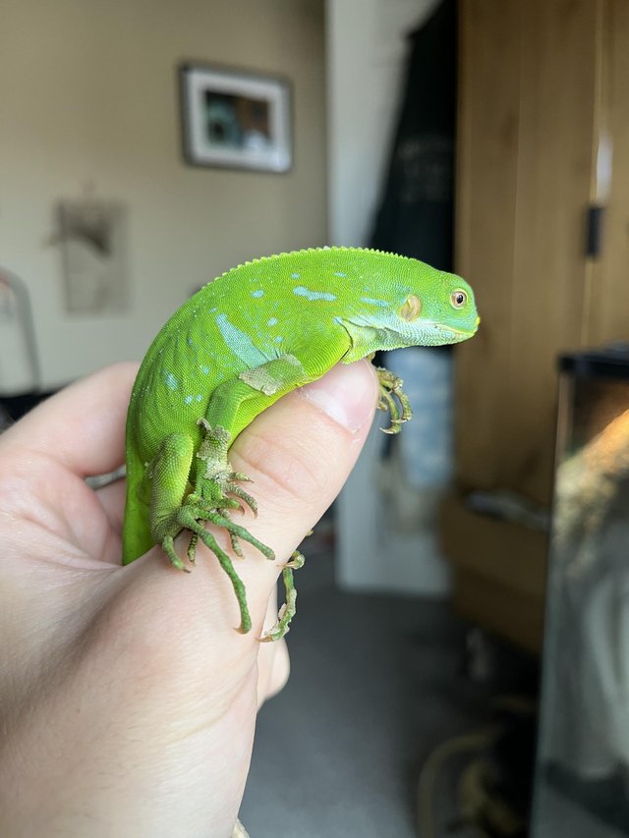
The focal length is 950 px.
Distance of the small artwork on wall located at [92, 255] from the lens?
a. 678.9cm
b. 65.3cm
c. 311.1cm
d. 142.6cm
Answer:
c
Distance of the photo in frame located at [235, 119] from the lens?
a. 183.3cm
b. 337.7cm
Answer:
b
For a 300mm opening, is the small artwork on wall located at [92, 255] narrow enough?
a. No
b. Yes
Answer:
b
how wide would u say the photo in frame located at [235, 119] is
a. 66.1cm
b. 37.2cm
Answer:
b
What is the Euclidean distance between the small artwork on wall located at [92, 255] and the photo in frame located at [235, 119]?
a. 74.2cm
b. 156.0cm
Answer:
a
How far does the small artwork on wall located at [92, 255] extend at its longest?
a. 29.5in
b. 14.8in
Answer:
b
